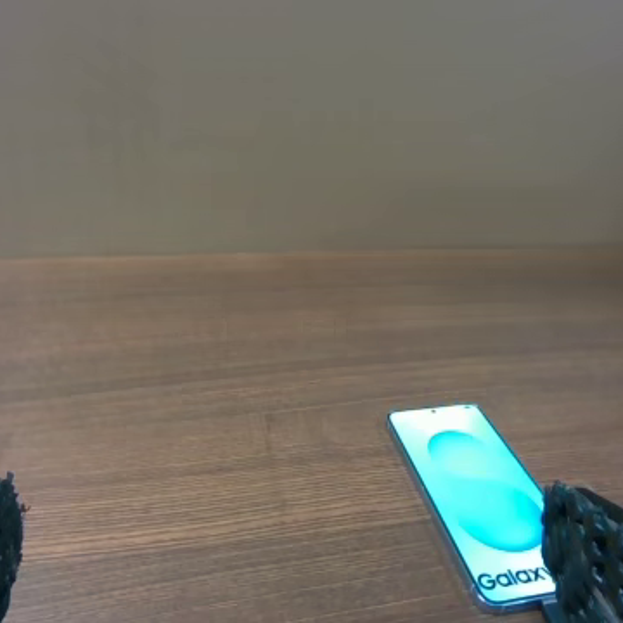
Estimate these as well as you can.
(1) Suppose you drive the end effector forward by 40 centimetres. Would you still come up short of the phone at pixel (483, 492)?
Solution: no
(2) how far left-right is the phone at pixel (483, 492) relative to the hand
Solution: 11.1 centimetres to the right
